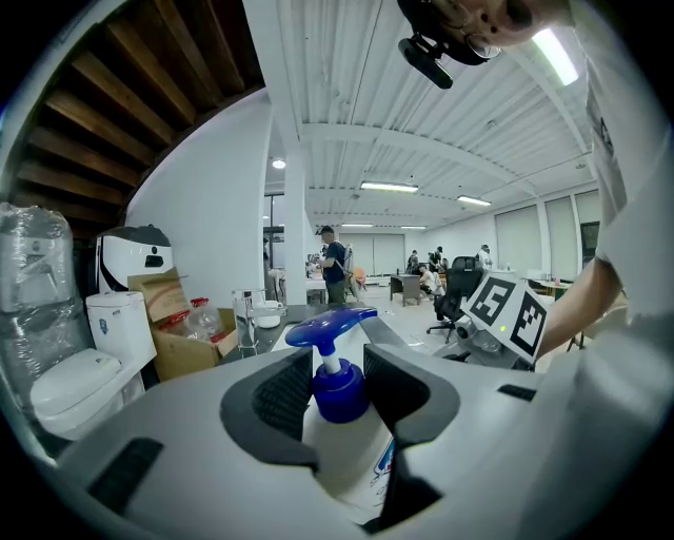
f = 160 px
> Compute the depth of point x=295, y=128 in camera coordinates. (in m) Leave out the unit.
1.42
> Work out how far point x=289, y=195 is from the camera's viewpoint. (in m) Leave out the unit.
1.91
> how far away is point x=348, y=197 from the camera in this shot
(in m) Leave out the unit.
3.67
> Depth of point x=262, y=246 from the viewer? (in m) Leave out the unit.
1.18
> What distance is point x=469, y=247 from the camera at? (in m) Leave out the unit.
3.90
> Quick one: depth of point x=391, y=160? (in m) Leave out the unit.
2.40
